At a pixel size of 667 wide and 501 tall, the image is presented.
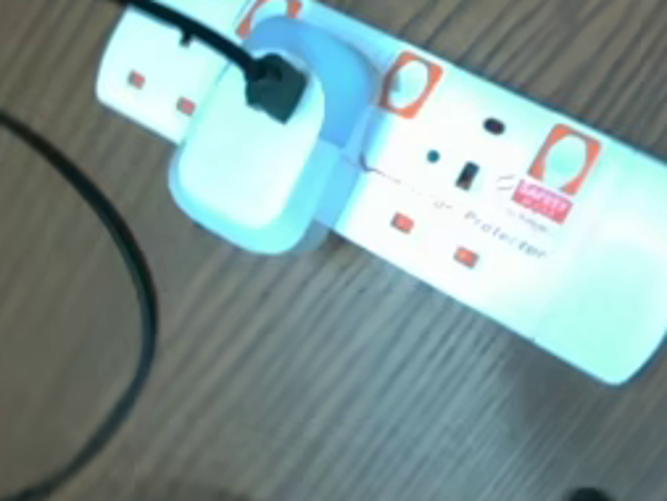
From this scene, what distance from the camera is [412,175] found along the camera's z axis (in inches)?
10.86

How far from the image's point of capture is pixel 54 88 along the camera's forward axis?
34.1 cm

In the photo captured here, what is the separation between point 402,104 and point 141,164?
0.364 feet

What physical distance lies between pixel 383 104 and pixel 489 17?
2.05 inches

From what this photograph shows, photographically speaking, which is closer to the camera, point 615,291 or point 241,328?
point 615,291

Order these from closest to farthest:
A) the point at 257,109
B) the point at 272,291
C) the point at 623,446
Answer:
1. the point at 257,109
2. the point at 623,446
3. the point at 272,291

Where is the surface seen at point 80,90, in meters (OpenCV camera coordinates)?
(-0.102, -0.064, 0.338)

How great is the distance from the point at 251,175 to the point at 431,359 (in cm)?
9.3

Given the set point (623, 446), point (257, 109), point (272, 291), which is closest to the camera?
point (257, 109)

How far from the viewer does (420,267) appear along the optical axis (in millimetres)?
276

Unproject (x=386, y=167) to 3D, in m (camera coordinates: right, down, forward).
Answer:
(0.017, -0.027, 0.278)

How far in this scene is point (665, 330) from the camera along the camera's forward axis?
0.257 metres

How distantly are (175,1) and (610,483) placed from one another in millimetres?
219

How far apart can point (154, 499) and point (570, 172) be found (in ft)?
0.632

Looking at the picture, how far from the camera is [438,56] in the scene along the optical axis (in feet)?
0.982

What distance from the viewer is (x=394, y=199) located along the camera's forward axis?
27.7 cm

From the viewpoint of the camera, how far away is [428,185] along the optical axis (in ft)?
0.900

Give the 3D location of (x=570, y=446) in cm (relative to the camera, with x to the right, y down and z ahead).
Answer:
(7.7, 6.4, 28.5)

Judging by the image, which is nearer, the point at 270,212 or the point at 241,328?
the point at 270,212

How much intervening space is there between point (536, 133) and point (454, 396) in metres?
0.093

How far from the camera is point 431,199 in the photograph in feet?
0.897

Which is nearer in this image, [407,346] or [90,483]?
[407,346]

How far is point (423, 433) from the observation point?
0.977ft
